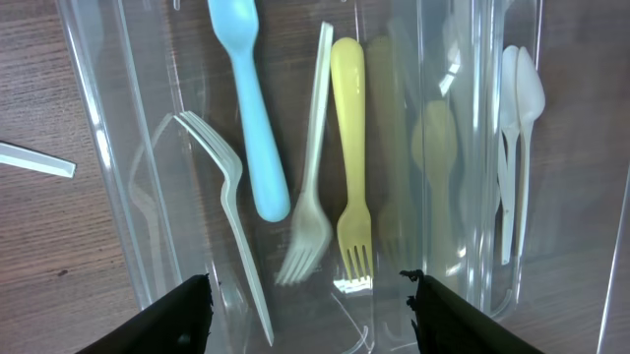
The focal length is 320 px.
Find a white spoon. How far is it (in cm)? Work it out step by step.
Pixel: (508, 114)
Edge pixels: (506, 264), (510, 46)
Size in pixels = sqrt((510 - 506)**2 + (264 - 46)**2) = 218 px
Physical size ~ 17.3 cm
Depth = focal length * physical size / size in pixels = 320 * 17.3 / 218 = 25.4 cm
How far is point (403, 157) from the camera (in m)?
0.229
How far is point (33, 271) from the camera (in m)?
0.194
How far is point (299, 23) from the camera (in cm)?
19.4
